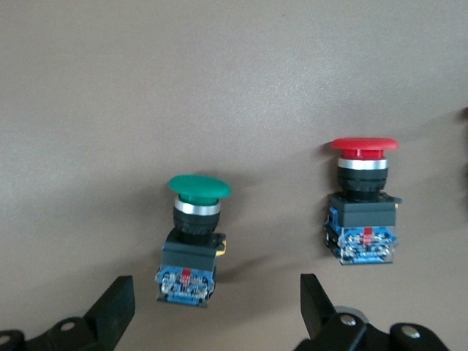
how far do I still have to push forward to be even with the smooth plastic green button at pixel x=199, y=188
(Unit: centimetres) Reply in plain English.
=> The along-axis distance from the fingertips to the smooth plastic green button at pixel x=199, y=188 works out to 1cm.
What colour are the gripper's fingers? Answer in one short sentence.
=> The gripper's fingers are black.
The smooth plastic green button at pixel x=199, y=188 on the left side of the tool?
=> Yes.
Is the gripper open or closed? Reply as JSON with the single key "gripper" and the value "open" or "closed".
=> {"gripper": "open"}
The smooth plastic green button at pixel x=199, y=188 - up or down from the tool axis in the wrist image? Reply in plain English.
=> In the camera picture, the vertical way to aim at the smooth plastic green button at pixel x=199, y=188 is up.
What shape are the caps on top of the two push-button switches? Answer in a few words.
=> Round, like mushroom heads
